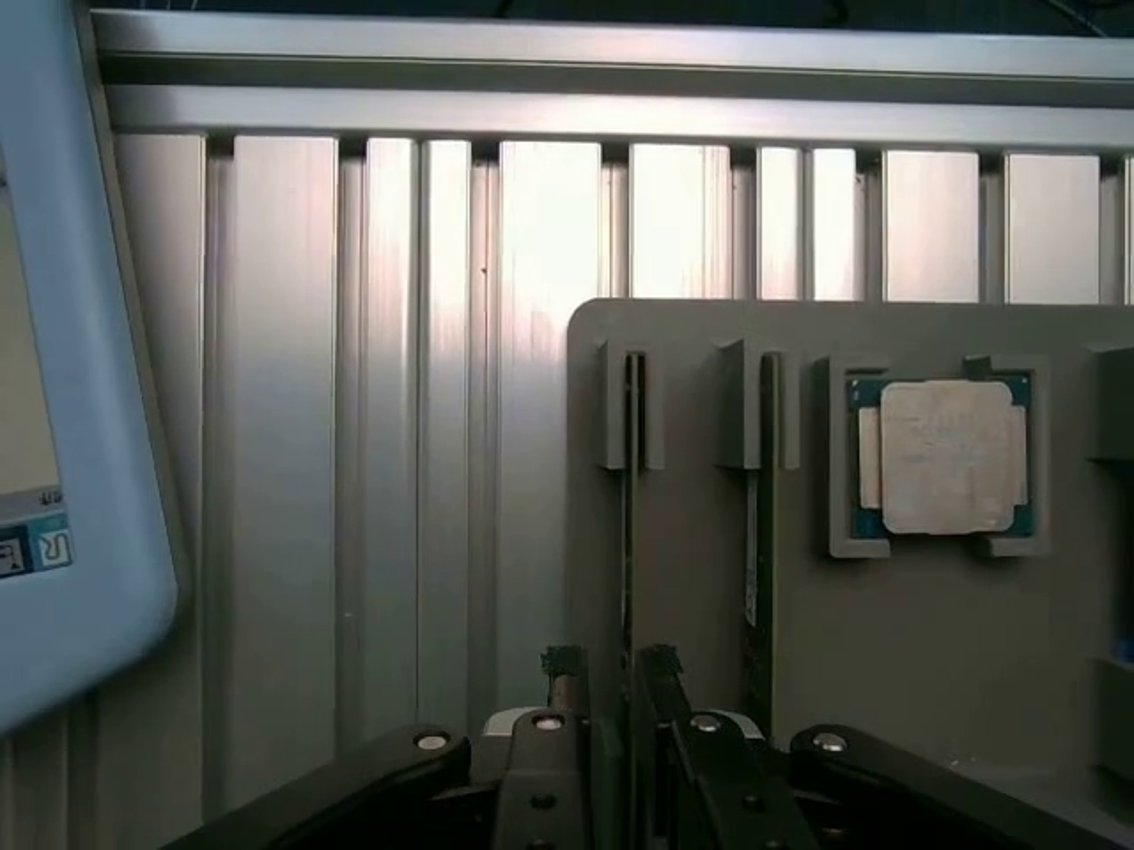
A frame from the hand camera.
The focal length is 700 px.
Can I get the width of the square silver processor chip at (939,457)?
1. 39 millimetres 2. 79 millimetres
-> 1.
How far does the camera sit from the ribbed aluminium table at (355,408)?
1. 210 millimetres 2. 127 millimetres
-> 1.
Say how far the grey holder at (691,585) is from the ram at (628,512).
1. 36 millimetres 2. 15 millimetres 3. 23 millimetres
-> 1.
